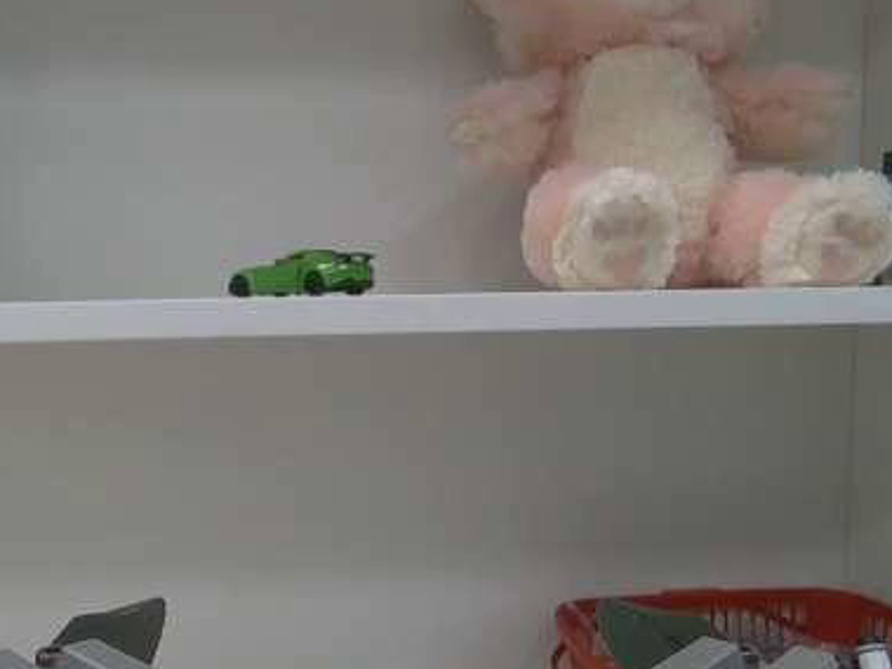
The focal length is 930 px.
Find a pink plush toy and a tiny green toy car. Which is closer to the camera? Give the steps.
Pink plush toy: pixel (627, 8), depth ~ 55.4 cm
Tiny green toy car: pixel (314, 272), depth ~ 46.7 cm
Compare the depths: 46.7 < 55.4
Closer to the camera: tiny green toy car
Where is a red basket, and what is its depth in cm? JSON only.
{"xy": [780, 615], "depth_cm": 72.3}
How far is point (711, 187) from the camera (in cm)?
53.8
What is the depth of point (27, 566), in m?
0.680
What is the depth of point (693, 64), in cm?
56.4
